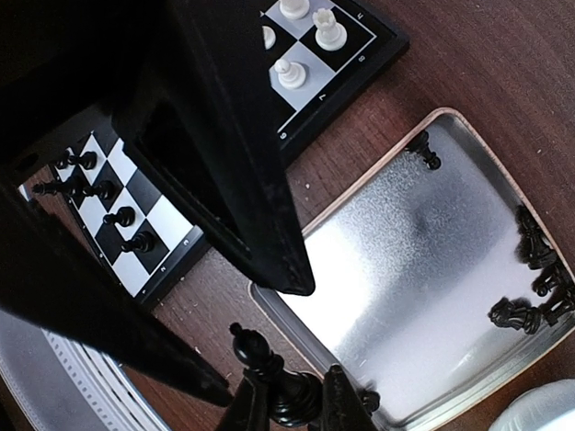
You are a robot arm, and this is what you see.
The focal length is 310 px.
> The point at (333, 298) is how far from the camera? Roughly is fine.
About 19 cm from the camera.
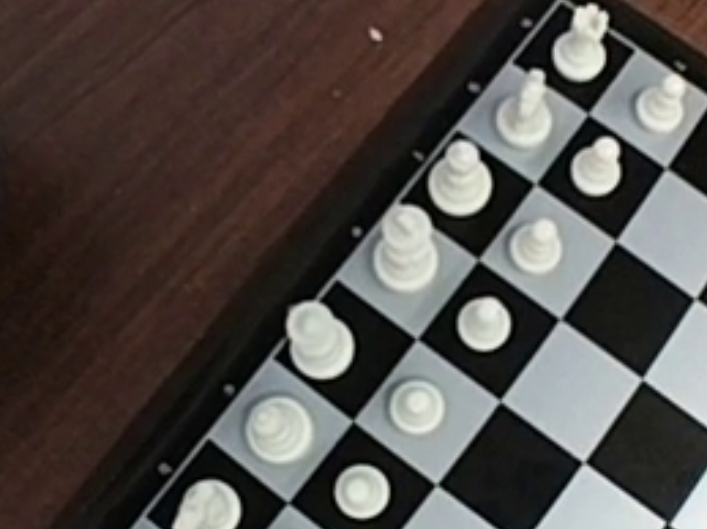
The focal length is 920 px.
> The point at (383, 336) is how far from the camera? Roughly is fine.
About 28 cm from the camera.
